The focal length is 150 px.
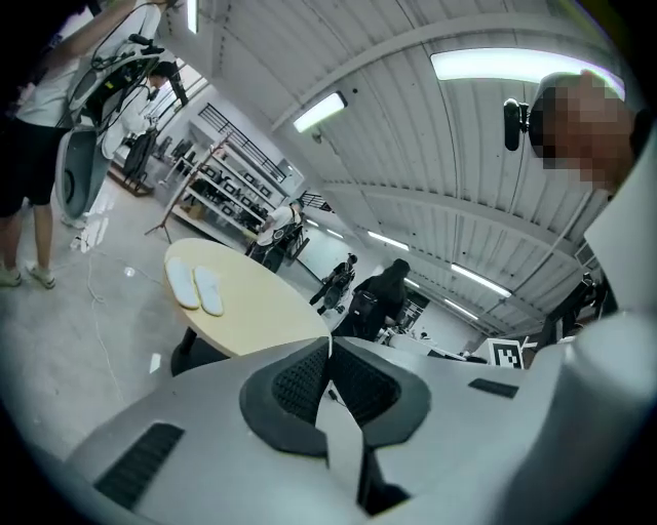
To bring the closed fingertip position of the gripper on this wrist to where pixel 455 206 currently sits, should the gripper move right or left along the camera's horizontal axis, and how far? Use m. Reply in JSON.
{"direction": "right", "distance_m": 1.729}

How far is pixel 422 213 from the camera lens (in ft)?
8.715

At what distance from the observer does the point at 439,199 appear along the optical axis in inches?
76.36

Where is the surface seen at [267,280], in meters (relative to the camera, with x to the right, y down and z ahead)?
(-0.465, 0.139, 1.075)

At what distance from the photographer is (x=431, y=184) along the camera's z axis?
1.926 m

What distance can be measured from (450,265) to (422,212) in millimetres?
1751

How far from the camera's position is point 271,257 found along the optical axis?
2058 mm

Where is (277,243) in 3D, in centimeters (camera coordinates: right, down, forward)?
(-73.3, -24.7, 204.3)

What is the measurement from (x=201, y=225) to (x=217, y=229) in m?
0.548

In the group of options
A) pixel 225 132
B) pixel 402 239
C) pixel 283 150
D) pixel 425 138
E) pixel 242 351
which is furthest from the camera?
pixel 402 239

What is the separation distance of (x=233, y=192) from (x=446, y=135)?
3.608m

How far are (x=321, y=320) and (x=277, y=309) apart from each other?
16.01 inches

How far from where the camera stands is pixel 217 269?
2.188 ft

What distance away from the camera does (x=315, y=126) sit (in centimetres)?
210.7

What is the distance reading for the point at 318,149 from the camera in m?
2.899

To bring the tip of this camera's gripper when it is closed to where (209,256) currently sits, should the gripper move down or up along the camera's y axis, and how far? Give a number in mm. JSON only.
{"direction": "up", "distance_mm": 78}

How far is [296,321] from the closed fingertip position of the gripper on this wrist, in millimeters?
786

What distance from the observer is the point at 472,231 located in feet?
6.628

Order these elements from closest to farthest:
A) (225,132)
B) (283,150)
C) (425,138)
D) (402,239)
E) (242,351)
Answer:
(242,351) → (425,138) → (225,132) → (283,150) → (402,239)

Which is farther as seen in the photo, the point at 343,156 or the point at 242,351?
the point at 343,156

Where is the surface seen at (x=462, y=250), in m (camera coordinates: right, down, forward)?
(2.694, -0.223, 2.624)

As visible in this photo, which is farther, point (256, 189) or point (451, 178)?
point (256, 189)

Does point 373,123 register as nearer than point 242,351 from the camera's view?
No

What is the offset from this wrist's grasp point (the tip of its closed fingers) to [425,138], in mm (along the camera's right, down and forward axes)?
(1110, -1515, 1271)

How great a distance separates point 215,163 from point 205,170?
0.246 m

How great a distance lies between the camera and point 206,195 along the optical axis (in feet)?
8.626

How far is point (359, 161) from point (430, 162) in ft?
4.332
